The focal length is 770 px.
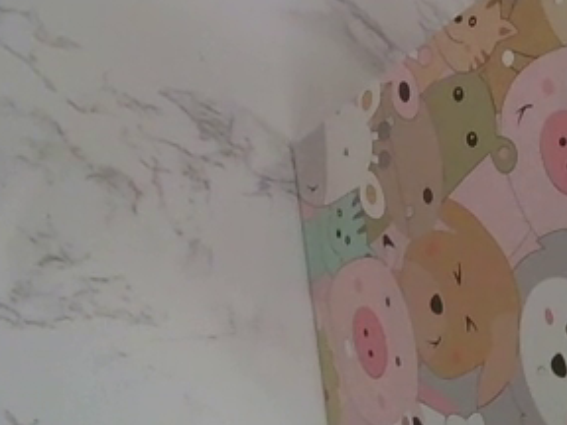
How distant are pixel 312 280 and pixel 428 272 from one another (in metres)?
0.08

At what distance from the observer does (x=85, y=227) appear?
0.32 metres

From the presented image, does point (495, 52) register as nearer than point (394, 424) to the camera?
Yes

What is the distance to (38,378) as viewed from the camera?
29.2 cm

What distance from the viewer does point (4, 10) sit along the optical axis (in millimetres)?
329

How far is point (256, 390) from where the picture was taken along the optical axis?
0.33 metres

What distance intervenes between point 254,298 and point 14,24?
0.518ft

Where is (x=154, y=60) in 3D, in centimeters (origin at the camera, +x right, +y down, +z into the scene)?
(-6.0, -7.1, 35.7)

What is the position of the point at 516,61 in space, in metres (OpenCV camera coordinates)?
(0.077, -0.050, 0.248)

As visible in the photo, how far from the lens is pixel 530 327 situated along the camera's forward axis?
0.805 feet

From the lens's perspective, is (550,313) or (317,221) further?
(317,221)

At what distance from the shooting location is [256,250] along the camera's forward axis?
0.35 meters

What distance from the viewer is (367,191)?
1.058 ft

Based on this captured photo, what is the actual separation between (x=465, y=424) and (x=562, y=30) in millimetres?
138

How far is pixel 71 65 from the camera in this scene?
1.103 feet

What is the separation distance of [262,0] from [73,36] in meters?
0.11

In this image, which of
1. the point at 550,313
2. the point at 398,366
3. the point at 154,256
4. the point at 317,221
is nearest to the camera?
the point at 550,313

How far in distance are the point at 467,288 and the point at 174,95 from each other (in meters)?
0.17

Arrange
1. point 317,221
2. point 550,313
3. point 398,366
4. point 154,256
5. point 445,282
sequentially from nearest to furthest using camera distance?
point 550,313 → point 445,282 → point 398,366 → point 154,256 → point 317,221

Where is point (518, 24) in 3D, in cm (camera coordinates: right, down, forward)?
(7.8, -6.2, 24.7)

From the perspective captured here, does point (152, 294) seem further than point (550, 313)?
Yes

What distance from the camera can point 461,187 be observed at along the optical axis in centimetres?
27.3

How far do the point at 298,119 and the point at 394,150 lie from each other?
0.293 feet
